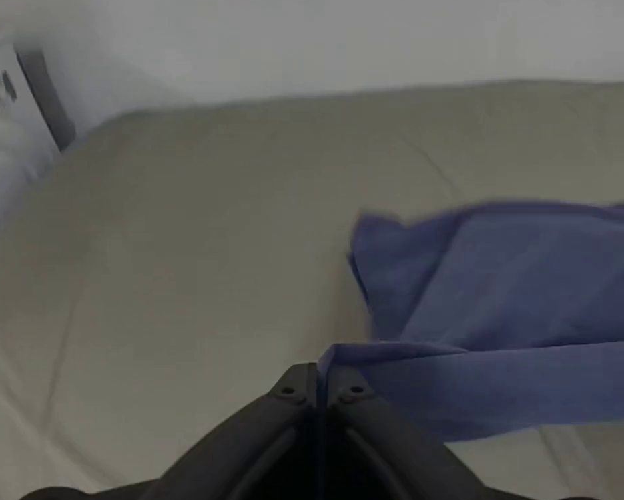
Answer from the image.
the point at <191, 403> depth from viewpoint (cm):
29
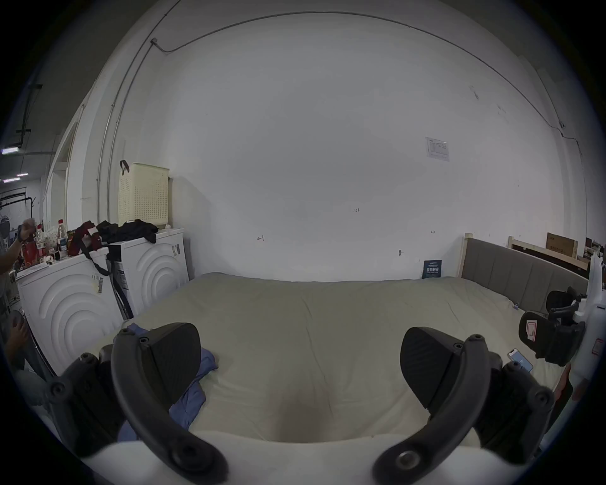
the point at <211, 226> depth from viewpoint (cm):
122
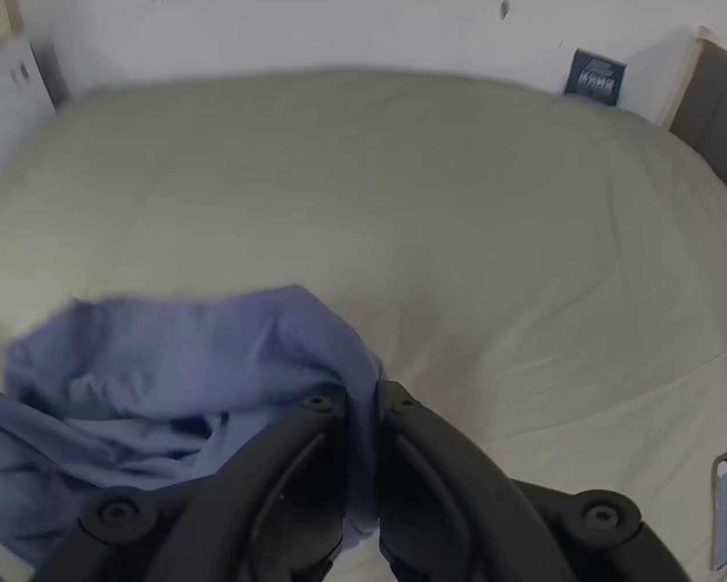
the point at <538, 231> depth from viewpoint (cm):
35
